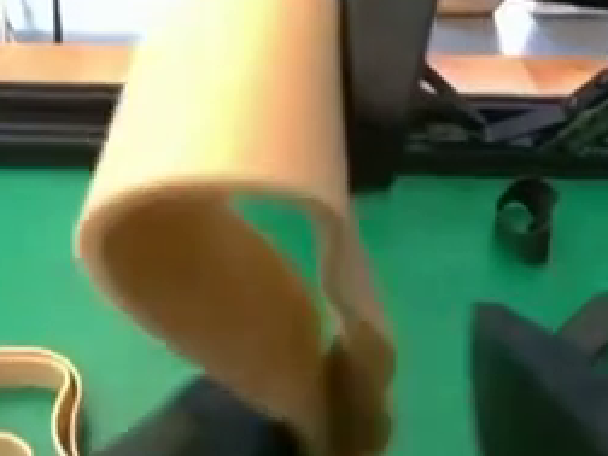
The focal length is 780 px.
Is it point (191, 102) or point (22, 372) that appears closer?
point (191, 102)

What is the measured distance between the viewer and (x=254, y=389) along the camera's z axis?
0.067m

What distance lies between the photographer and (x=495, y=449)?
0.091m

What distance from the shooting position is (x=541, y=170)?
1.414 feet

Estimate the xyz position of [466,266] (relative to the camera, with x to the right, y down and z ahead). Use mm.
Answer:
(77, 18, 370)

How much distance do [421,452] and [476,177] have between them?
7.62 inches

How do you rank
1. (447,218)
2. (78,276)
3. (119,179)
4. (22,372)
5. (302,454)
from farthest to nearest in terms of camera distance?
(447,218)
(78,276)
(22,372)
(302,454)
(119,179)

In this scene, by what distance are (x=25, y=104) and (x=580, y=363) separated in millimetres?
436

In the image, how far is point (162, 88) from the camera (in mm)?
48

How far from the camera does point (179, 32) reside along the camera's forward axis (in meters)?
0.050

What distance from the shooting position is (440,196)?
0.417 meters

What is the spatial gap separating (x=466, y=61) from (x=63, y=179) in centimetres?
29.5

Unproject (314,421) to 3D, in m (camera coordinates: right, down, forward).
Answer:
(0.001, 0.018, 0.076)

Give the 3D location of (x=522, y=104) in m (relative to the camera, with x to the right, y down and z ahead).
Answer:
(0.134, -0.076, 0.474)

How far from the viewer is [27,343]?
0.323 m

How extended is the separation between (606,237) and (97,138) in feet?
0.900

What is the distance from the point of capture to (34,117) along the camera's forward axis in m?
0.459

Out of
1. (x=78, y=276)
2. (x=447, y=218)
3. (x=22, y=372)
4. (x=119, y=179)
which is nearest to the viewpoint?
(x=119, y=179)

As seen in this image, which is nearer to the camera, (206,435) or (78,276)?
(206,435)

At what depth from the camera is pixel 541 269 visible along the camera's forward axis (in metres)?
0.370

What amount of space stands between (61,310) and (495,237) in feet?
0.685

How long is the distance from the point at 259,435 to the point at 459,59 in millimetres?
524

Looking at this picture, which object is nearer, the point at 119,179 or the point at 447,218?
the point at 119,179
